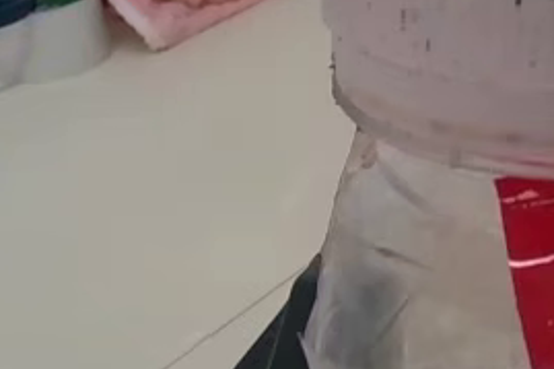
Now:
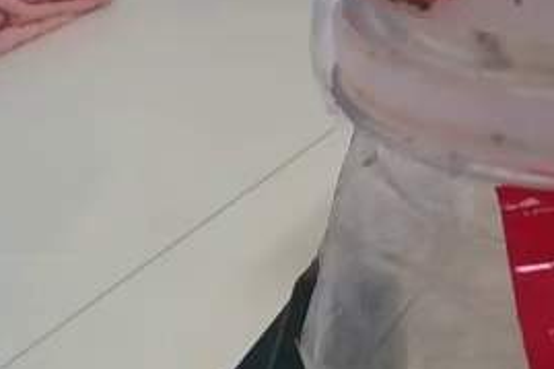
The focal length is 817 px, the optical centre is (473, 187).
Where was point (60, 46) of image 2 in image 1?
[255, 24]
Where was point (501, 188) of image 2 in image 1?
moved
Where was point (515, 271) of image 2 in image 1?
moved
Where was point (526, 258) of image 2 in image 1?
moved
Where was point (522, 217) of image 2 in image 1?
moved
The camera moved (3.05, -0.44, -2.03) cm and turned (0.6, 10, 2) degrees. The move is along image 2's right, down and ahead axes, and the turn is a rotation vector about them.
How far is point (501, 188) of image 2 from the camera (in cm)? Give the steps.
Match in image 1: it moved, so can't triangulate
Estimated depth ≈ 6.1 cm
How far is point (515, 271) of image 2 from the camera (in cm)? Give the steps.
Match in image 1: it moved, so can't triangulate
Estimated depth ≈ 6.0 cm
